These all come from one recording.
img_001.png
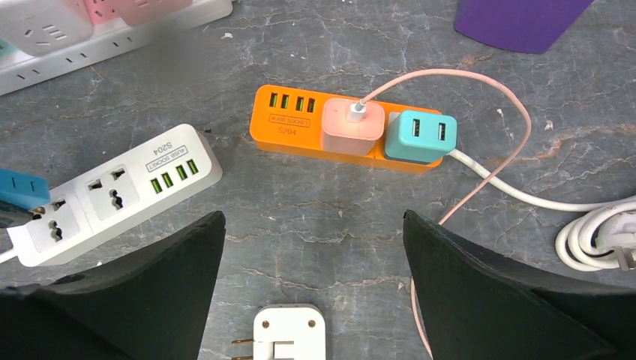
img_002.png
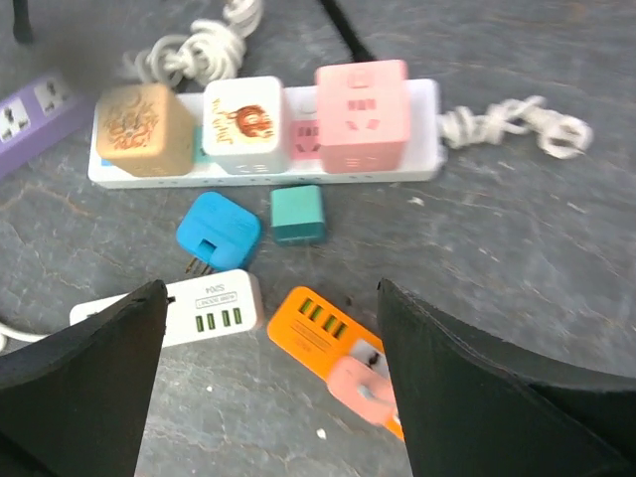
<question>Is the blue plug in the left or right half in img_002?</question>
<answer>Left</answer>
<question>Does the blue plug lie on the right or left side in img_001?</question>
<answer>Left</answer>
